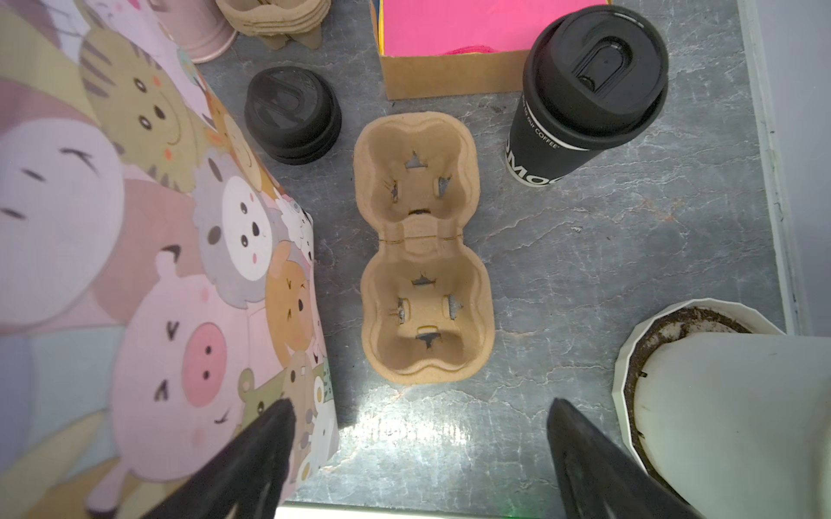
As seen in the picture, which way should the gripper move horizontally to make room between itself and the loose lid?
(A) right
(B) left
A
Horizontally in the photo, is the path from the carrier to the loose lid to the right or to the left?
(A) right
(B) left
B
The loose lid stays put; if you carried the box at pixel (449, 76) there, would you move it right or left across the image?
(A) right
(B) left
B
If the gripper travels 20 cm the way it's pointing, do its fingertips stop short of the point level with the carrier?
(A) No
(B) Yes
A
The carrier stays where it is. Does the box at pixel (449, 76) need to move up or down in the image to get there?
(A) down
(B) up
A
